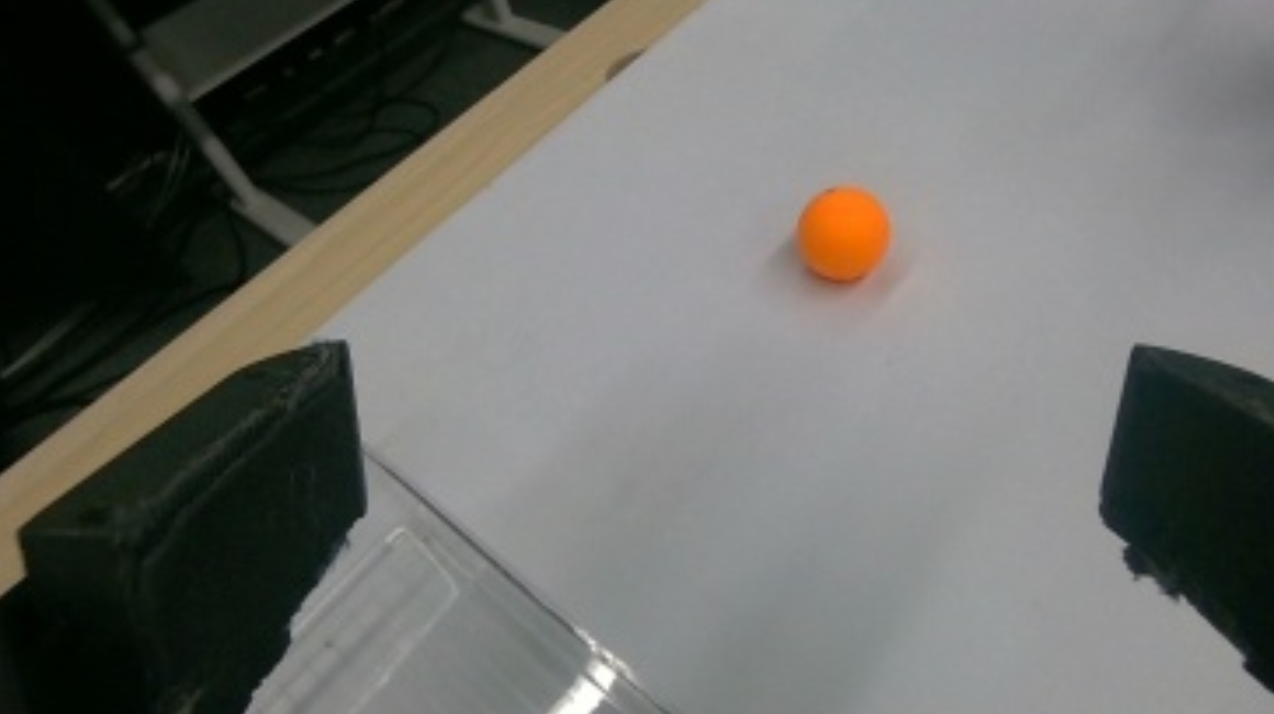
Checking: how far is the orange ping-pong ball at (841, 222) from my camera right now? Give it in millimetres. 321 millimetres or so.
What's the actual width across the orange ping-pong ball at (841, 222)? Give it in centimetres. 3.9 centimetres wide.
